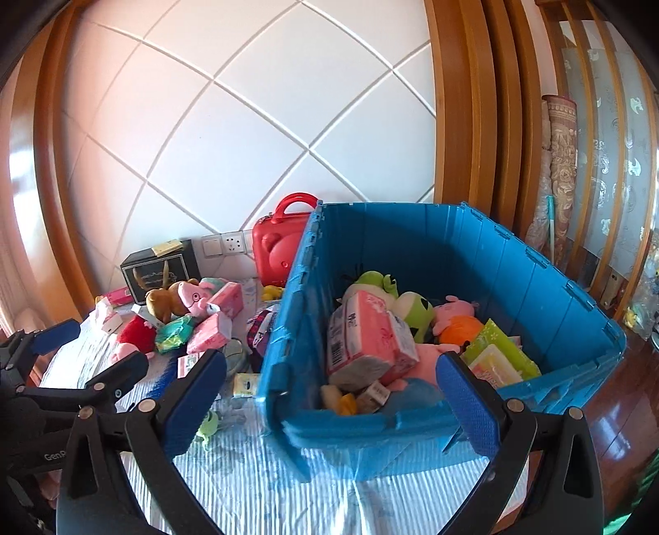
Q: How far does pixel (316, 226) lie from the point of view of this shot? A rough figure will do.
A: roughly 44 centimeters
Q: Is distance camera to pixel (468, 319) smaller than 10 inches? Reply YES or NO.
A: NO
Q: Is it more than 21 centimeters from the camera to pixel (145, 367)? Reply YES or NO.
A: NO
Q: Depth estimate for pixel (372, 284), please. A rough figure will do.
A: roughly 56 centimeters
